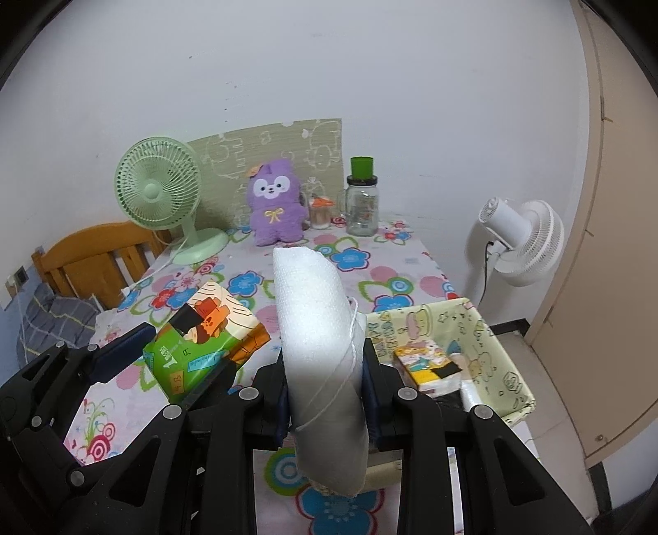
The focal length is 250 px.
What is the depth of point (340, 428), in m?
0.082
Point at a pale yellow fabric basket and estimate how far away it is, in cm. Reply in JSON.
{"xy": [498, 350], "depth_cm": 20.1}
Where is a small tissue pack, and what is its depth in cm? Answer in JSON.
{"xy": [428, 366], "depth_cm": 22.9}
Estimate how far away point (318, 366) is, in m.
0.086
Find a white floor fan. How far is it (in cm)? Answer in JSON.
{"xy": [522, 243], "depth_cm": 57.3}
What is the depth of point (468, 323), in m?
0.252
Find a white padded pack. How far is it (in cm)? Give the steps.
Location: (317, 329)
Edge pixels: (285, 375), (362, 366)
Size in pixels = √((362 − 285)² + (375 − 366)²) = 78 px
Actual size ≈ 2.9 cm
Distance from the camera = focal length × actual size / size in pixels = 250 × 2.9 / 78 = 9.3 cm
